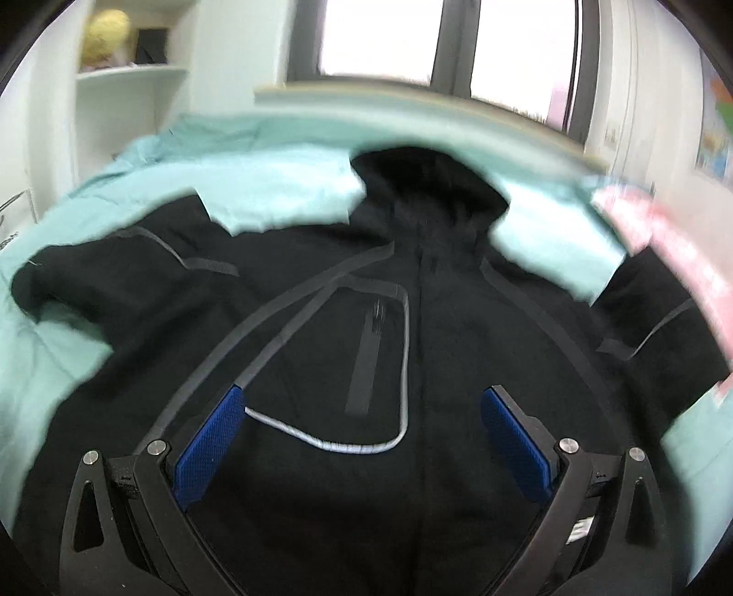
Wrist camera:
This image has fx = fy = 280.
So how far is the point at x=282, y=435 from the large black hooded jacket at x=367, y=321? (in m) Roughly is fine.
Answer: 0.12 m
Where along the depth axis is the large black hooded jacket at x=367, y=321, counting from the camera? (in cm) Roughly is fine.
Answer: 24 cm
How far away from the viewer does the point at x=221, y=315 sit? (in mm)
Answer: 211 mm
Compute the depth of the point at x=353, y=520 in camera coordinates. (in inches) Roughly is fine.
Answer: 5 in
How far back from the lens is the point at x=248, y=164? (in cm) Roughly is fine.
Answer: 60 cm
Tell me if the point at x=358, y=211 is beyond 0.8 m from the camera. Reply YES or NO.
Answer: NO
